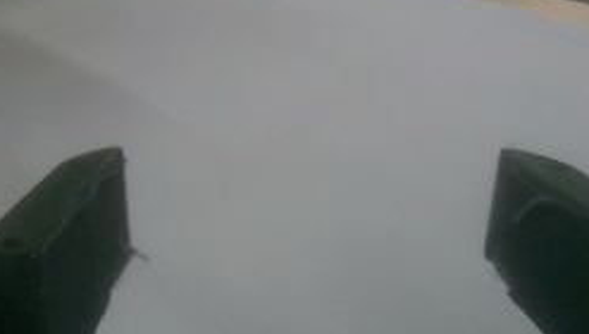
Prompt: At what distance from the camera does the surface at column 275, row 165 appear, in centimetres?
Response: 24 centimetres.

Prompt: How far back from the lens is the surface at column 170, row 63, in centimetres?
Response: 31 centimetres.

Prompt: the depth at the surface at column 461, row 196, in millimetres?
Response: 234 millimetres.

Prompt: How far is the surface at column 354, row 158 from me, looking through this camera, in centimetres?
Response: 25 centimetres.

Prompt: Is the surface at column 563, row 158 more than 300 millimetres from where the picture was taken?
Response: No.

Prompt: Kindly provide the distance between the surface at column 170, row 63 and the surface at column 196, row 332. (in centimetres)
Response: 18 centimetres.

